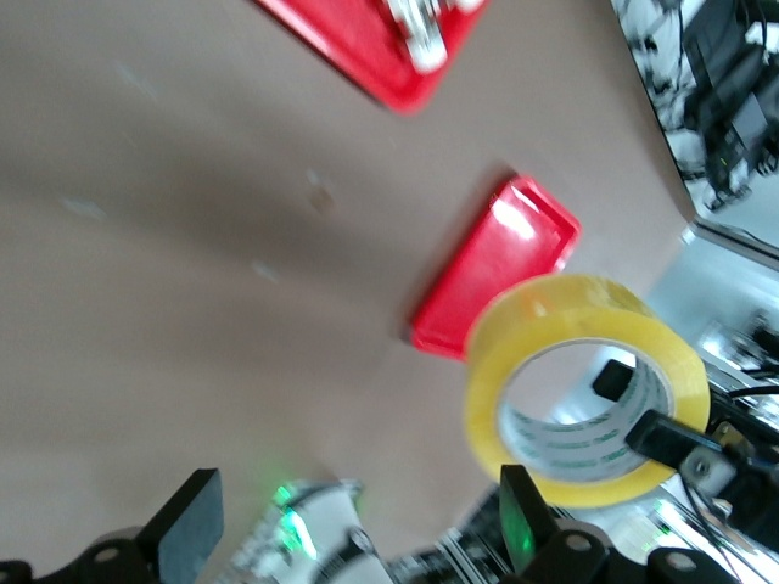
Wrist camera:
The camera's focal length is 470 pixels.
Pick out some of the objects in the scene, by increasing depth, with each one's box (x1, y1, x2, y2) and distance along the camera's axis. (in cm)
1. red plastic tray: [256, 0, 488, 114]; 50.4 cm
2. red plastic tray: [410, 176, 581, 359]; 84.3 cm

